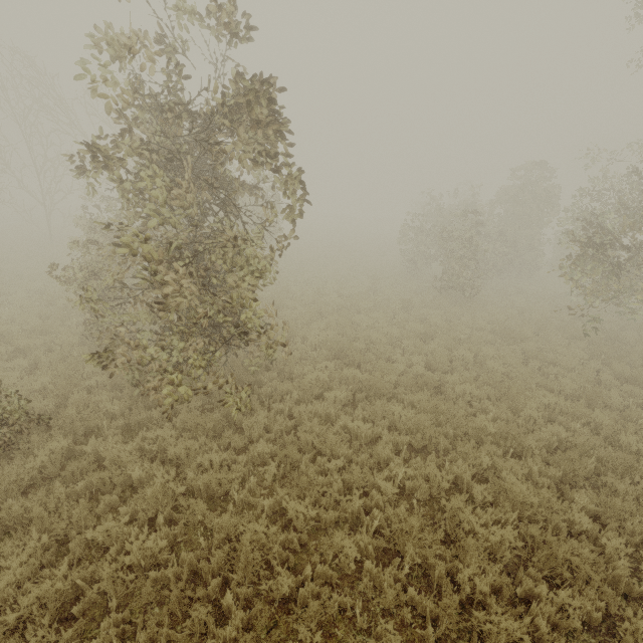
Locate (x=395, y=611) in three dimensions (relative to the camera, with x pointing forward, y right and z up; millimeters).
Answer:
(3996, 918, -3603)

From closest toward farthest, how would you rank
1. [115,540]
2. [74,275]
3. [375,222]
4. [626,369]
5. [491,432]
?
1. [115,540]
2. [491,432]
3. [74,275]
4. [626,369]
5. [375,222]

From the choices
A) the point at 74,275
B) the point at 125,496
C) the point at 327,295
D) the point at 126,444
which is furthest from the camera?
the point at 327,295

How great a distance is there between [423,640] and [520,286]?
20.1 metres

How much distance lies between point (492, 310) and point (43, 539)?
15.4 m

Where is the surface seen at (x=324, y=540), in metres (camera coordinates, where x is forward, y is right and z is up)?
(4.95, 0.04, -3.36)

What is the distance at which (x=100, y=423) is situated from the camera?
6434mm

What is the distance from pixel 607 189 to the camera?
1369 centimetres

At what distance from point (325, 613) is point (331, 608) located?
0.46 ft

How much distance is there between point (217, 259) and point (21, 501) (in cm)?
477

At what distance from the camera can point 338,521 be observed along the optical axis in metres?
5.33

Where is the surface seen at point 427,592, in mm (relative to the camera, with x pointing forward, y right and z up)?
(4465, 1472, -3760)

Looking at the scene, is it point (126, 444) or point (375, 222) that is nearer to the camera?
point (126, 444)

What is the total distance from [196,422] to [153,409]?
4.00ft

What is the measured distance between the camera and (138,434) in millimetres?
6852

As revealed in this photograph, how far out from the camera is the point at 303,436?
645 cm

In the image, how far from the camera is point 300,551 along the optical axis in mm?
4859

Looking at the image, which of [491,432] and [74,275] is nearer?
[491,432]

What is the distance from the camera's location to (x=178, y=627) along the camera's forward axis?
3930 mm

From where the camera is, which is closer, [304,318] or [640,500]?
[640,500]

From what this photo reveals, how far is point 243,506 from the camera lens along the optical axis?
5.47m

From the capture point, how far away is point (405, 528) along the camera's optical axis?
186 inches
